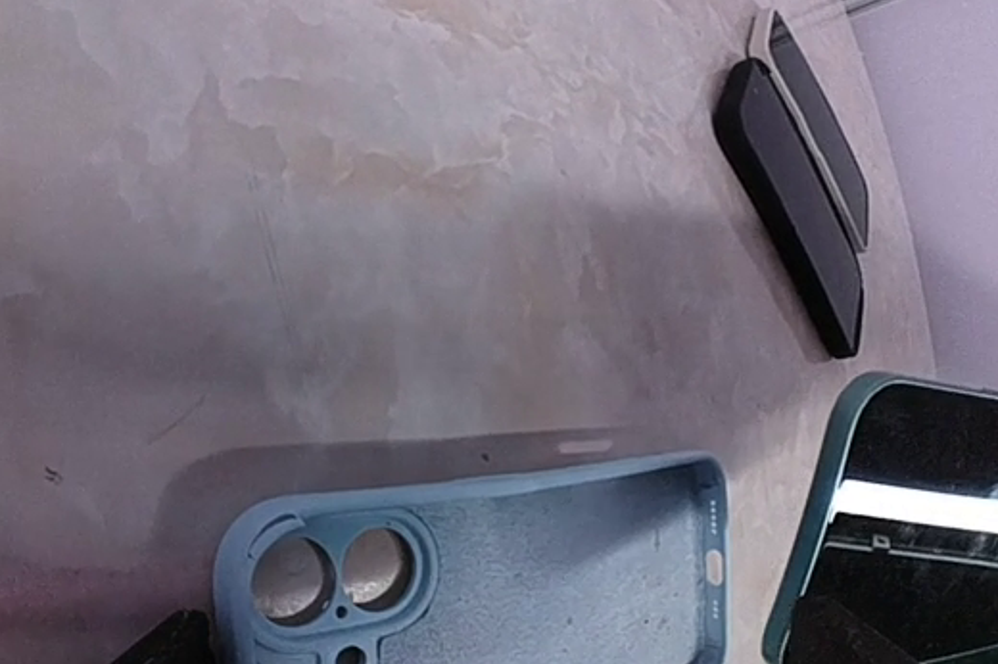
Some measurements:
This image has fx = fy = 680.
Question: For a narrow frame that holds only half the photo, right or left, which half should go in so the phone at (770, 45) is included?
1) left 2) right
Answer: 2)

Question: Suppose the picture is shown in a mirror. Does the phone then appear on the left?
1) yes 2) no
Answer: 1)

